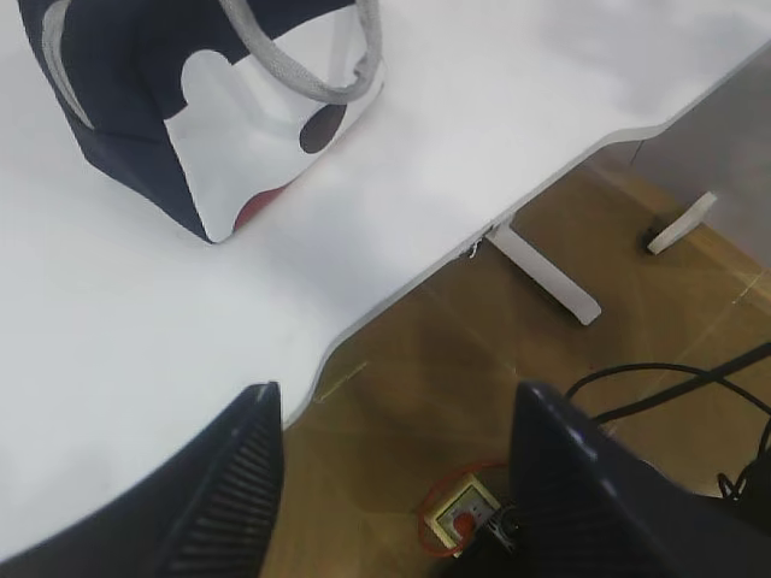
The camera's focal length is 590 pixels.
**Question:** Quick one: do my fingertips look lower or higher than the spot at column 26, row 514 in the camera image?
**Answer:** higher

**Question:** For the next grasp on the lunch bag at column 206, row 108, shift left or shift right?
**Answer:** left

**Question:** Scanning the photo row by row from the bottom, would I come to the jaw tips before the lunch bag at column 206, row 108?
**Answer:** yes

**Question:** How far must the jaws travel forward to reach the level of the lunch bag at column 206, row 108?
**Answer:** 28.5 centimetres

